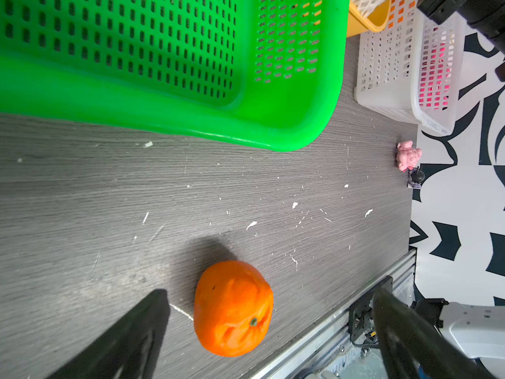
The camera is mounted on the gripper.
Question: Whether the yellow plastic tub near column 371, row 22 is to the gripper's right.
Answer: yes

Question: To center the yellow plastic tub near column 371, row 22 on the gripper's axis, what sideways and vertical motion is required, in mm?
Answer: 133 millimetres to the right, 135 millimetres up

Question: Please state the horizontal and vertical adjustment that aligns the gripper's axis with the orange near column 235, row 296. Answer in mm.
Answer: 25 millimetres to the left, 71 millimetres down

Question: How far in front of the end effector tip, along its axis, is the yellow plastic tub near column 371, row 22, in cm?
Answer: about 25.7 centimetres

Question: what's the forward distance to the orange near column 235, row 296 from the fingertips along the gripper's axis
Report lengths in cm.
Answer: about 5.5 centimetres

